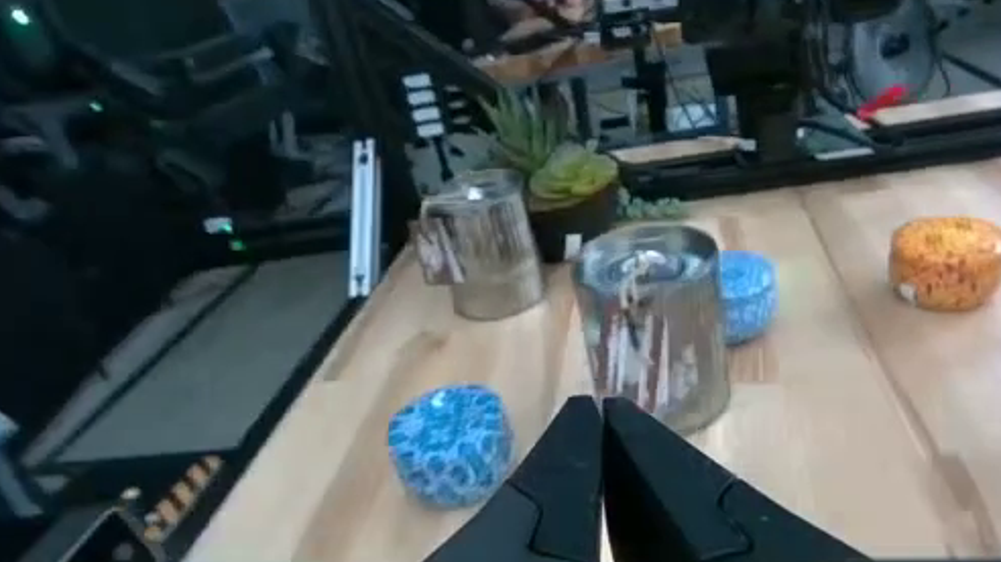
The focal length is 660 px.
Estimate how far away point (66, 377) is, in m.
2.37
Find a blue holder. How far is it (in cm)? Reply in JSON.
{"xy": [450, 432], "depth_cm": 32.6}
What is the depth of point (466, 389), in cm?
35.7
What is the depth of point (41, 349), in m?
2.30
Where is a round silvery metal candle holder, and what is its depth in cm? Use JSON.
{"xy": [648, 265], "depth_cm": 33.1}
